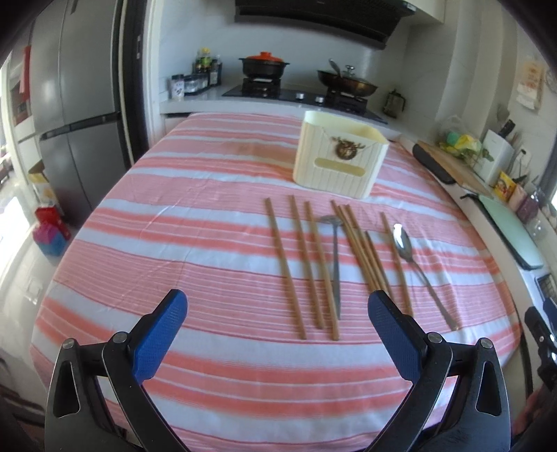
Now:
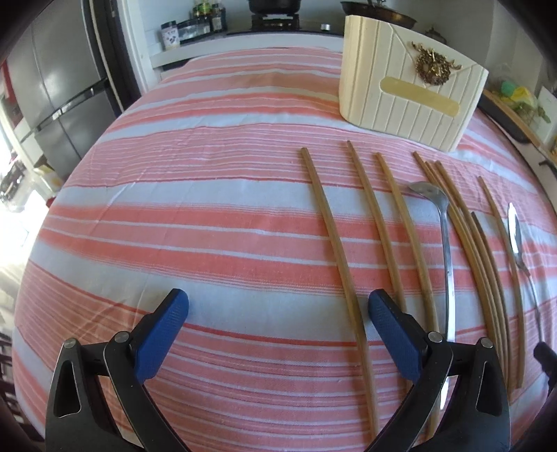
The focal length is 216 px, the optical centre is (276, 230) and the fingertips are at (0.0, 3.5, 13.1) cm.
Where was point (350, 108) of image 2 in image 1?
[297, 175]
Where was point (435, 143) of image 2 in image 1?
[351, 193]
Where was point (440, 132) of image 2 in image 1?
[353, 187]
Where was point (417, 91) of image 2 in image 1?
[336, 164]
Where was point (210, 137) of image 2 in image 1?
[217, 187]
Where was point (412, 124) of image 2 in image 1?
[334, 183]
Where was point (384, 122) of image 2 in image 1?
[316, 183]
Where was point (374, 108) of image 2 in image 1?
[310, 175]
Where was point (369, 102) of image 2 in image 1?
[308, 172]
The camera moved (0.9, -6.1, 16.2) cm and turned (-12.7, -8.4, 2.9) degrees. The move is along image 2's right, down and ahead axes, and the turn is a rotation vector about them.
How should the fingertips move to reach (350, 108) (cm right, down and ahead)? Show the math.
Same point in image 1: (297, 175)
Lens distortion: too large to triangulate
Depth ≈ 19.4 cm
Right of the camera ≈ 7.9 cm
Down from the camera ≈ -13.1 cm
From the fingertips = (right, down, depth) − fingertips = (7.9, -13.1, 19.4) − (0.0, 3.5, 13.1) = (7.9, -16.6, 6.3) cm
Between the fingers? no
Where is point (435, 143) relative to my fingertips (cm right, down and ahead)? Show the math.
Same point in image 1: (351, 193)
Lens distortion: too large to triangulate
Depth ≈ 18.2 cm
Right of the camera ≈ 18.3 cm
Down from the camera ≈ -10.0 cm
From the fingertips = (right, down, depth) − fingertips = (18.3, -10.0, 18.2) − (0.0, 3.5, 13.1) = (18.3, -13.5, 5.1) cm
Between the fingers? no
